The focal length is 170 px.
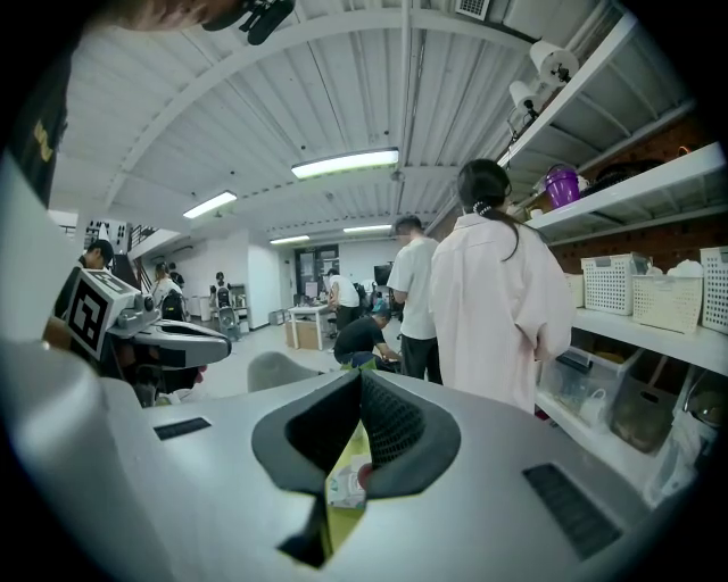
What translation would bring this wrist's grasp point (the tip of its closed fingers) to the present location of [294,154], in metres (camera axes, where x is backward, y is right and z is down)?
(-1.713, -0.888, -1.754)

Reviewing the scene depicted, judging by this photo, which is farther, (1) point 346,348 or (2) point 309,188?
(2) point 309,188

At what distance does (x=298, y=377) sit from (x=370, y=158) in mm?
2124

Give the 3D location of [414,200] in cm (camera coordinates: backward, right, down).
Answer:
(-349.2, 112.9, -187.2)

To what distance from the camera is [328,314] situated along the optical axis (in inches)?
138.14

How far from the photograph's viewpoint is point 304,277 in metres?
4.94

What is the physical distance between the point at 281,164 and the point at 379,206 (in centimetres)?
234.7

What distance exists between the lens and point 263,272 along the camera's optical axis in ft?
14.52

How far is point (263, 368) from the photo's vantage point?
2.887 feet

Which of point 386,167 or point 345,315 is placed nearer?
point 386,167

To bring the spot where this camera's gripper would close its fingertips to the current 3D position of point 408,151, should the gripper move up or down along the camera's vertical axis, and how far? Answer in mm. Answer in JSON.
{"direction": "up", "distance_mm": 1876}

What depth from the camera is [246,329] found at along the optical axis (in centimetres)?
383.6

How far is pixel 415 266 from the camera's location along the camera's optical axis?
1.04 meters

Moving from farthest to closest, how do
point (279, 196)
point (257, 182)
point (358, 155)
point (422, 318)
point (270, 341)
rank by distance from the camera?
1. point (270, 341)
2. point (279, 196)
3. point (257, 182)
4. point (358, 155)
5. point (422, 318)

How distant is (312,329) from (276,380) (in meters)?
2.05

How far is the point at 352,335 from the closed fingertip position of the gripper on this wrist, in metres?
1.80

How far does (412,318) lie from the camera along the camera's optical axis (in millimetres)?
1093

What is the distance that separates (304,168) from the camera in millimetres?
1681

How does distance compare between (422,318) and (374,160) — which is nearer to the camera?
(422,318)

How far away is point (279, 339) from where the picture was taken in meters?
3.48

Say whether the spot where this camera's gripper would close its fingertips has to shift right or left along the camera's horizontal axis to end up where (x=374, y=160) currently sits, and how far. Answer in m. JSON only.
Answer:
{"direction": "right", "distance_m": 0.132}

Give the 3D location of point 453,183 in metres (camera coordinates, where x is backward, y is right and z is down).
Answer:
(-2.632, 1.619, -1.836)

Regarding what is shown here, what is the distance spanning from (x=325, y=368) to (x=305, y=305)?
1.42 meters

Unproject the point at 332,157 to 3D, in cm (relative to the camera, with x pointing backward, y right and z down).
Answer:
(-158.3, -32.8, -137.3)

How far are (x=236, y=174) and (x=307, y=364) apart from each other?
307.4cm

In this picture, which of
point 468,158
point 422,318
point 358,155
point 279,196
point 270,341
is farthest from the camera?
point 270,341

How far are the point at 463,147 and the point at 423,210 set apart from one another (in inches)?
89.09
